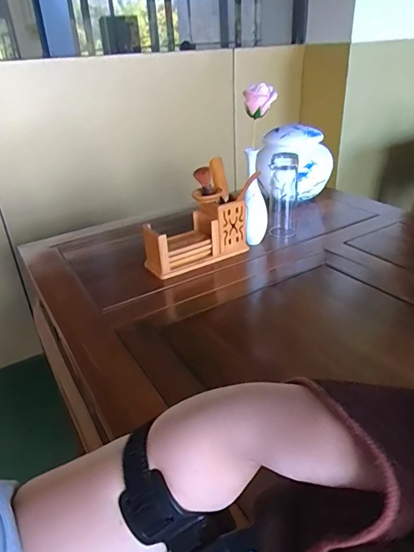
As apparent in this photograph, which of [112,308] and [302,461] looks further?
[112,308]

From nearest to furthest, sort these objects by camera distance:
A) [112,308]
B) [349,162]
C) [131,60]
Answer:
[112,308] < [131,60] < [349,162]

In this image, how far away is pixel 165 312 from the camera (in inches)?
25.35

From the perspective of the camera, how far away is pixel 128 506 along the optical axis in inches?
9.58

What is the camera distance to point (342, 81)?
6.684 ft

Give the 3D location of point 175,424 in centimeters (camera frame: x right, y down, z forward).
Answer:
(-1.9, 9.0, 24.5)

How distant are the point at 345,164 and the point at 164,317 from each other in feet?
5.894

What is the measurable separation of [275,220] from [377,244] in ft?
0.714

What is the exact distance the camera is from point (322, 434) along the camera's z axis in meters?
0.201

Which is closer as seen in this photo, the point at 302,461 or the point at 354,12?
the point at 302,461

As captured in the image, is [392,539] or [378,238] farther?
[378,238]

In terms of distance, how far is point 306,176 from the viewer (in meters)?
0.955

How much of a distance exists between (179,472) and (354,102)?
6.911 ft

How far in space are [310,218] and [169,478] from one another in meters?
0.880

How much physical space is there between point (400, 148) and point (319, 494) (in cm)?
239.4

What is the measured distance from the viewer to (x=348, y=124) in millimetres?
1996

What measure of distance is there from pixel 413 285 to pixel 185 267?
420 millimetres

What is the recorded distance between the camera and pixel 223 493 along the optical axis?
249mm

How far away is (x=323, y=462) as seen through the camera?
197 millimetres

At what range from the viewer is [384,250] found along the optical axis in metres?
0.822

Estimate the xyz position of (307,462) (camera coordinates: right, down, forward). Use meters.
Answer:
(0.049, 0.092, 0.200)

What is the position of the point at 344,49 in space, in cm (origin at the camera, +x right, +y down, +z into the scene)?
(66.8, -110.5, 198.0)

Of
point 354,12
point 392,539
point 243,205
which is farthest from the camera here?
point 354,12
